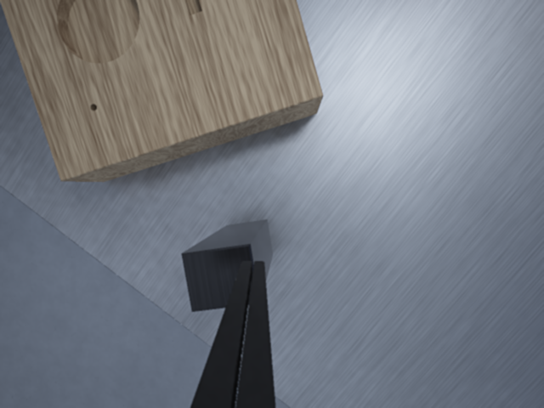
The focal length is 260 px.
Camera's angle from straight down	6 deg
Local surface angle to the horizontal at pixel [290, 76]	0 deg
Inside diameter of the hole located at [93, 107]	0.4 centimetres
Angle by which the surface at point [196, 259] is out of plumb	90 deg
